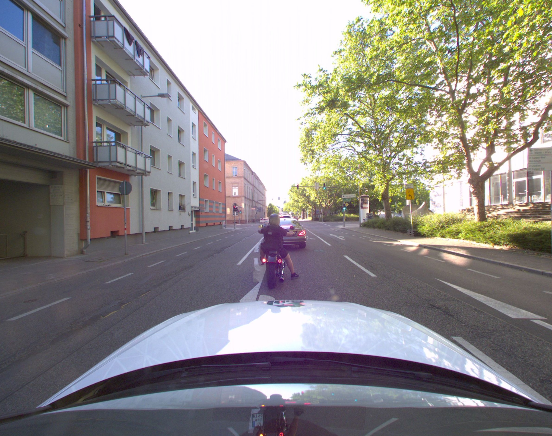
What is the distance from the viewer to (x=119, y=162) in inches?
407

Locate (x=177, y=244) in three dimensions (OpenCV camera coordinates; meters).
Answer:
(-5.79, 1.54, 13.48)

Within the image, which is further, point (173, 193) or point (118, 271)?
point (173, 193)

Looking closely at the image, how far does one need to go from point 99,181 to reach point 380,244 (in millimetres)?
14262

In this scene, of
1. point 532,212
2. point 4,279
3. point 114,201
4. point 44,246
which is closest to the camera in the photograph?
point 4,279

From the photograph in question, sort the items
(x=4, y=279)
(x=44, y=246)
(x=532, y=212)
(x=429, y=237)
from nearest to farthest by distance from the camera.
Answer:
(x=4, y=279), (x=44, y=246), (x=429, y=237), (x=532, y=212)

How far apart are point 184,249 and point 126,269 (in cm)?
410

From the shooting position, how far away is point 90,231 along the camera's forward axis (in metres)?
10.00

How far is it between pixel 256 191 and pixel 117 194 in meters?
54.0

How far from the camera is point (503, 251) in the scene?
818 cm

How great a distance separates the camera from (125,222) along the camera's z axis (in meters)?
12.2

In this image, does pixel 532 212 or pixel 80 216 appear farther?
pixel 532 212

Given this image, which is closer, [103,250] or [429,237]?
[103,250]

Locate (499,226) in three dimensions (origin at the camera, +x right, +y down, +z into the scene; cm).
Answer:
(971, 38, 950)

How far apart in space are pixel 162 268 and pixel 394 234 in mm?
15256

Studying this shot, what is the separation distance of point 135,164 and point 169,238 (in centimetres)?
647

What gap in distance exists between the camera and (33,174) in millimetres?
8561

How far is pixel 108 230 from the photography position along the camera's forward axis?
11.1 m

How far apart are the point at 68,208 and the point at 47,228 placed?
47.6 inches

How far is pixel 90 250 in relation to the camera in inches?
405

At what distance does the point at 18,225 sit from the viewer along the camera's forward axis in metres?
9.40

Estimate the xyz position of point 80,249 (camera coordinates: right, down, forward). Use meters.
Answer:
(-8.25, 1.29, 9.76)

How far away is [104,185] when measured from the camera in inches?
443
